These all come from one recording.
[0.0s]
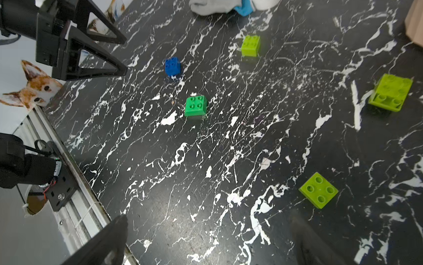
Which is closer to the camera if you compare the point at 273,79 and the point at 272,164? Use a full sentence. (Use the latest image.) Out of the point at 273,79 and the point at 272,164, closest to the camera is the point at 272,164.
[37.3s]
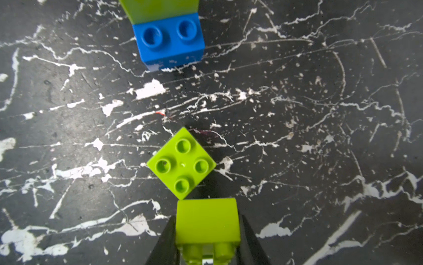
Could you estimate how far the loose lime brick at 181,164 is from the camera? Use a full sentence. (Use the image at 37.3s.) The loose lime brick at 181,164 has a depth from the camera of 0.104 m.
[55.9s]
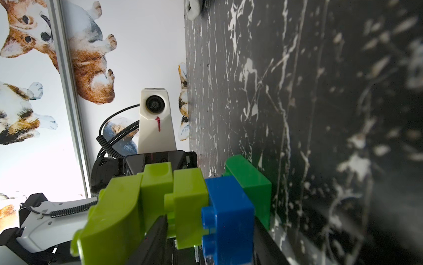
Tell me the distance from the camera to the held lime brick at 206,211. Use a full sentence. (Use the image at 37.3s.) Looking through the camera, the held lime brick at 206,211 is about 0.083 m away.
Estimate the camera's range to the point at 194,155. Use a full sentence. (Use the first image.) Along the camera's viewing axis, the point at 194,155 is 0.324 m out.
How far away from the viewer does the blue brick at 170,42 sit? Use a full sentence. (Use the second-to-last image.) The camera sees the blue brick at 170,42 at a depth of 0.079 m.
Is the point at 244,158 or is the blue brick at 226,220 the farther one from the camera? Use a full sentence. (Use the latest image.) Measured from the camera, the farther of the point at 244,158 and the blue brick at 226,220 is the point at 244,158.
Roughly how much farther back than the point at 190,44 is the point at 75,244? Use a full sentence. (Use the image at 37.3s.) The depth of the point at 75,244 exceeds that of the point at 190,44 by 0.038 m.
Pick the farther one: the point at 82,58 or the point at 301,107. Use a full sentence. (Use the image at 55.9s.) Between the point at 82,58 and the point at 301,107, the object deeper in the scene is the point at 82,58.
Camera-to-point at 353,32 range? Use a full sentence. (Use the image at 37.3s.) The scene depth at the point at 353,32 is 0.137 m.
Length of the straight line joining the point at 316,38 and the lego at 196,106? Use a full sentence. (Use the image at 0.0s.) The actual distance between the point at 316,38 and the lego at 196,106 is close to 0.265 m.
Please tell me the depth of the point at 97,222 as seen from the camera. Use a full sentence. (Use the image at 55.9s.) The picture puts the point at 97,222 at a depth of 0.072 m.
